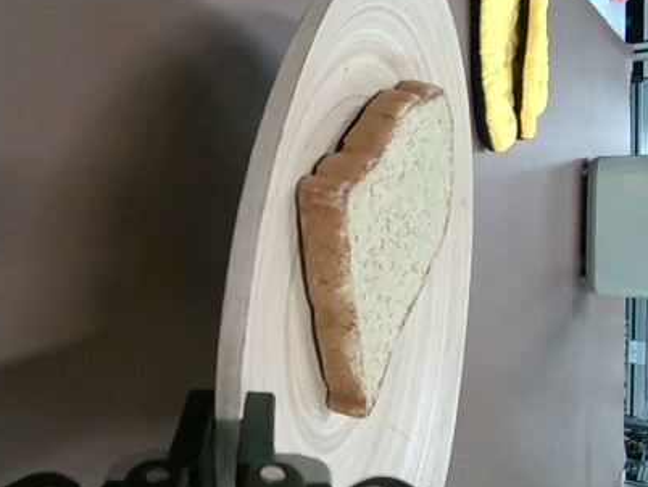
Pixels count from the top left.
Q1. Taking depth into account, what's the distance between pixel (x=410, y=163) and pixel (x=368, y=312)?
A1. approximately 67 mm

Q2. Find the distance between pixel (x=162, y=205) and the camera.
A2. approximately 267 mm

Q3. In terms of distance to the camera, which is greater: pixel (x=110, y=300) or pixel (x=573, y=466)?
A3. pixel (x=573, y=466)

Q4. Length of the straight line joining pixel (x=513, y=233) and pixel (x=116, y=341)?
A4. approximately 598 mm

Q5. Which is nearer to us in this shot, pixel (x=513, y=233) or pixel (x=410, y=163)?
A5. pixel (x=410, y=163)

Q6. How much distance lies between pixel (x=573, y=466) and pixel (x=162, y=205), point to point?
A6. approximately 1093 mm

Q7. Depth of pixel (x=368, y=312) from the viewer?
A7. approximately 252 mm

